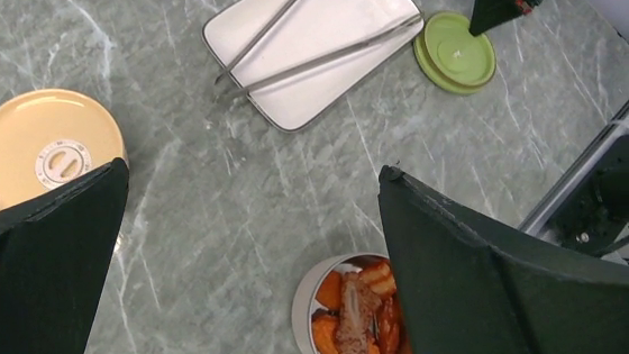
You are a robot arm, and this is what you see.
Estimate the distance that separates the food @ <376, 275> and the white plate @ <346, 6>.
~30.3 cm

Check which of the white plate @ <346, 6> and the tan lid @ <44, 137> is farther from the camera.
The white plate

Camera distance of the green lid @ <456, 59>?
~55.8 cm

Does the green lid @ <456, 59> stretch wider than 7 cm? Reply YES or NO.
YES

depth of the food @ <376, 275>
~41.0 cm

